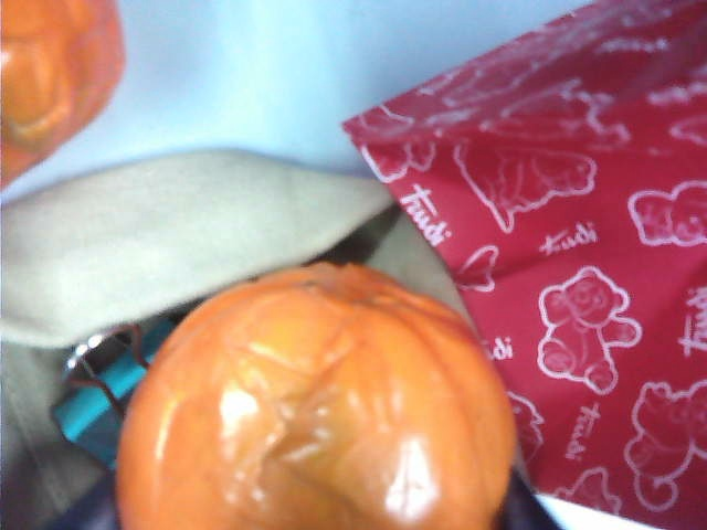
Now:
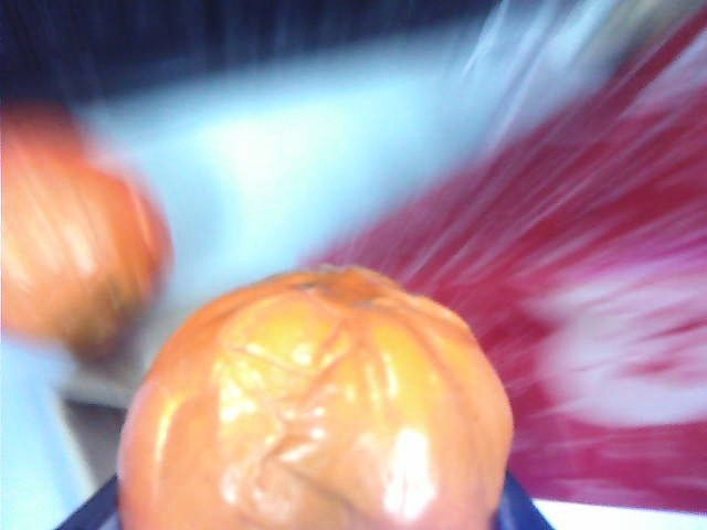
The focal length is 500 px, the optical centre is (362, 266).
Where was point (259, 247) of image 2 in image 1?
[278, 89]
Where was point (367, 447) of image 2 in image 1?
moved
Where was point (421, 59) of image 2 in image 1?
out of view
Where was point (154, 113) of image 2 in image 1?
out of view
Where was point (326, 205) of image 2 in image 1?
[390, 33]
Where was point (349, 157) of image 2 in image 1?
out of view
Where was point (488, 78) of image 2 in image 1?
out of view
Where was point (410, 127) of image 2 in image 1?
out of view
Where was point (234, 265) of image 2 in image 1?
[236, 114]
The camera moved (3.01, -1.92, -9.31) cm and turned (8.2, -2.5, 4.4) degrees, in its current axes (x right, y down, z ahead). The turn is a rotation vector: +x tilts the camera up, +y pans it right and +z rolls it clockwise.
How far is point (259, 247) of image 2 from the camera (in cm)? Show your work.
Same point in image 1: (278, 89)
Lens distortion: small
With the camera's turn undone = (278, 89) rotated by (-8.2, 2.5, -4.4) degrees = (293, 173)
Disparity in y = 173 - 247 = -74 px
Pixels from centre = 173 - 266 = -93 px
Depth = (focal length × move down - pixels from centre × move ahead) / disparity = (500 × (-1.92) - (-93) × (-9.31)) / (-74) = (-960 - 865.83) / (-74) = -1825.83 / (-74) = 24.7 cm
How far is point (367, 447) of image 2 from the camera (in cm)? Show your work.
Same point in image 1: it moved, so can't triangulate
Depth by eye ≈ 7.6 cm
